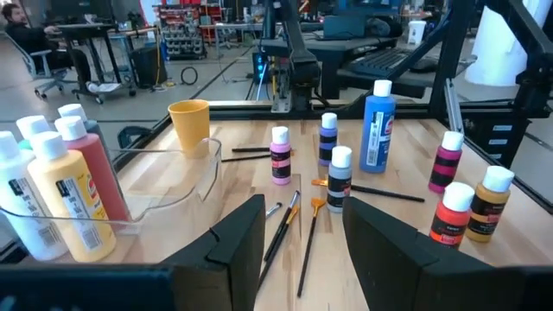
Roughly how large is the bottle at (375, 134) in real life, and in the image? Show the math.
Physical size ≈ 16.2 cm
Edges: (371, 172), (383, 80)
Apparent size = √((383 − 371)² + (172 − 80)²) = 93 px
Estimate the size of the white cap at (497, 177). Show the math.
Physical size ≈ 3.0 cm
Edges: (492, 191), (502, 167)
Apparent size = √((502 − 492)² + (191 − 167)²) = 26 px
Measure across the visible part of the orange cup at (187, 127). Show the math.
Physical size ≈ 6.6 cm
Edges: (174, 128), (208, 127)
Apparent size = √((208 − 174)² + (128 − 127)²) = 34 px
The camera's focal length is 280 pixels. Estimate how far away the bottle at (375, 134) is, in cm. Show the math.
Depth = focal length × physical size / apparent size = 280 × 16.2 / 93 = 48.8 cm
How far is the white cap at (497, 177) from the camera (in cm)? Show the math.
Depth = focal length × physical size / apparent size = 280 × 3.0 / 26 = 32.3 cm
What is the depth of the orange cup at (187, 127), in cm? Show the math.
Depth = focal length × physical size / apparent size = 280 × 6.6 / 34 = 54.4 cm
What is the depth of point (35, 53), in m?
2.976
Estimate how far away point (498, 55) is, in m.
2.635
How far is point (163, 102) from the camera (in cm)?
297.3
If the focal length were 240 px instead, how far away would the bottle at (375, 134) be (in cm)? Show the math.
Depth = focal length × physical size / apparent size = 240 × 16.2 / 93 = 41.8 cm
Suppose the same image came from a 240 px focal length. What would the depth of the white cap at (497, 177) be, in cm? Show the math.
Depth = focal length × physical size / apparent size = 240 × 3.0 / 26 = 27.7 cm
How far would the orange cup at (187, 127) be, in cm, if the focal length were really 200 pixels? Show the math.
Depth = focal length × physical size / apparent size = 200 × 6.6 / 34 = 38.8 cm
